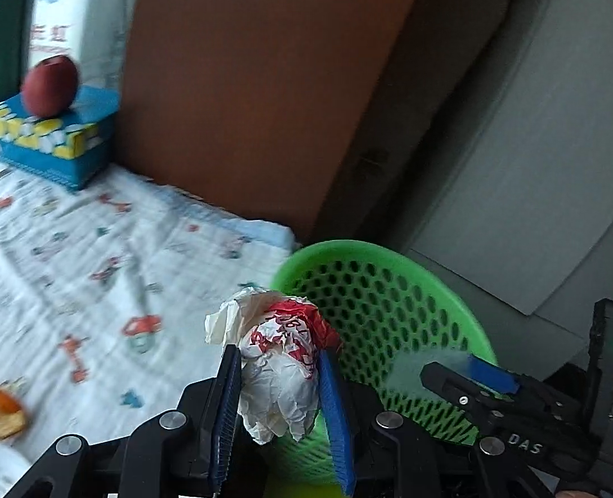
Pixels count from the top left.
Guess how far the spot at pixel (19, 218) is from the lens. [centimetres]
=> From the viewpoint of this photo, the spot at pixel (19, 218) is 31.7 cm away.
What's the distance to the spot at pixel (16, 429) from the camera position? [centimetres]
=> In this image, the depth of the spot at pixel (16, 429) is roughly 16.5 cm.
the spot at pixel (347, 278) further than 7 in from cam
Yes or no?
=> yes
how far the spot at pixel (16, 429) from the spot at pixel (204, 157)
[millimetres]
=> The distance of the spot at pixel (16, 429) from the spot at pixel (204, 157) is about 360 mm.
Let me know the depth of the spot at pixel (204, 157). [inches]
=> The depth of the spot at pixel (204, 157) is 16.0 in.
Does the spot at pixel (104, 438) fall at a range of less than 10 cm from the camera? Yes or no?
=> no
